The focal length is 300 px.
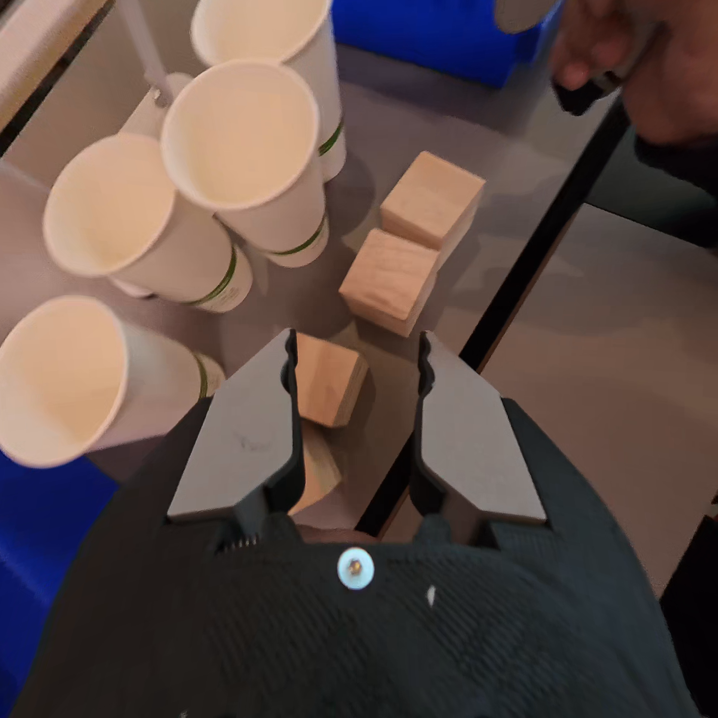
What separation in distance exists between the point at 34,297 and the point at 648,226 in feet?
1.868

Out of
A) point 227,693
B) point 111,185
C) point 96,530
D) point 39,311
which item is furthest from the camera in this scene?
point 111,185

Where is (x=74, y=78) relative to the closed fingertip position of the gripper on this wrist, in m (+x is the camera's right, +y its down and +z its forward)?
(-0.345, -0.326, 0.213)

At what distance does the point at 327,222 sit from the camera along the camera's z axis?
0.257 m

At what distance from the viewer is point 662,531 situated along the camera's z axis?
0.193 metres

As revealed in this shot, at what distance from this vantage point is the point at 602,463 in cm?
20.6

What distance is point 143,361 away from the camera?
170 mm

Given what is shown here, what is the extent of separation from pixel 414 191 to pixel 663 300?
0.640 ft

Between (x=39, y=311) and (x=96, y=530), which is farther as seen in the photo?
(x=39, y=311)

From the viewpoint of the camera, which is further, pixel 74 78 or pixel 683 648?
pixel 74 78

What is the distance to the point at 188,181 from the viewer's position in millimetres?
177

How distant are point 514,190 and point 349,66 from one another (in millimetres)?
211

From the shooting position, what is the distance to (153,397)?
17.8cm

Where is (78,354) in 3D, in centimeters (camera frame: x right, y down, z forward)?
(-18.5, -0.3, 19.8)

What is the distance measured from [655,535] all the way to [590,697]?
0.235 metres

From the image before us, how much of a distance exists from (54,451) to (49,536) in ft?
0.209

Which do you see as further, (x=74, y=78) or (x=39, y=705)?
(x=74, y=78)

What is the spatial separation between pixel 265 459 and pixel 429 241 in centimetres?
18.8

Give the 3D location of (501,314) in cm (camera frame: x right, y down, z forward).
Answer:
(11.2, -3.5, 23.8)

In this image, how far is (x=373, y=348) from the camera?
0.810 feet

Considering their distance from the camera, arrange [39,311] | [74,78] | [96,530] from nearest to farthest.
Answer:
1. [96,530]
2. [39,311]
3. [74,78]

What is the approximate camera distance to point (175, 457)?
0.239ft

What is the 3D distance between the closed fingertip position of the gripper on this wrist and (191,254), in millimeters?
129

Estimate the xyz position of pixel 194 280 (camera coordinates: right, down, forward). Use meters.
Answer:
(-0.116, -0.056, 0.213)

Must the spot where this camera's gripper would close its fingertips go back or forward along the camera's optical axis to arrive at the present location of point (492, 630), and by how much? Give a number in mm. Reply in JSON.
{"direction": "back", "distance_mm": 109}

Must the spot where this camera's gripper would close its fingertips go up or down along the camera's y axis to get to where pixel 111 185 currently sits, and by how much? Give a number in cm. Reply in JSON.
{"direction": "up", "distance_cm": 9.9}

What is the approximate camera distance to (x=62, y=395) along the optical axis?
0.638 ft
